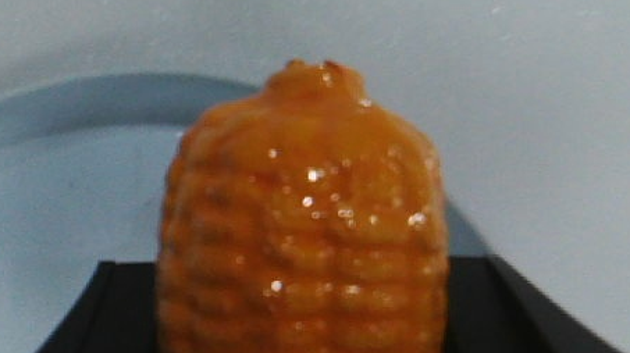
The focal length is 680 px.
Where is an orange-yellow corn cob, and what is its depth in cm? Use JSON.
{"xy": [303, 257], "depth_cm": 8.1}
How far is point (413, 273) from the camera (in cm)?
8.7
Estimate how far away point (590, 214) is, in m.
0.18
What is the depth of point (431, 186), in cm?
13.9
